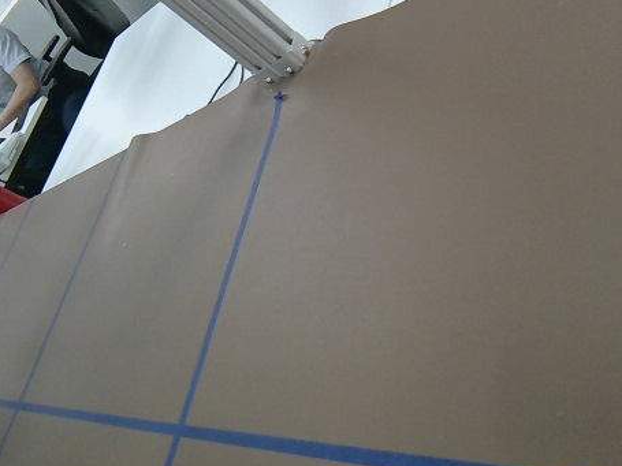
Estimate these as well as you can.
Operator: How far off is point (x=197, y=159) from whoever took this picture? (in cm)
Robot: Its depth is about 75.6 cm.
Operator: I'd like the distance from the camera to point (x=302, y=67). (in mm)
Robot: 661 mm.
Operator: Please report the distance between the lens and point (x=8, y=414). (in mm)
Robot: The camera is 826 mm from point (x=8, y=414).
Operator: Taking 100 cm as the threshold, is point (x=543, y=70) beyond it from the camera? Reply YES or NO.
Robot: NO
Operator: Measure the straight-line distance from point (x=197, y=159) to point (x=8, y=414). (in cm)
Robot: Estimated: 42.6 cm.
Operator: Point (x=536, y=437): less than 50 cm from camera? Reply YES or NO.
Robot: YES
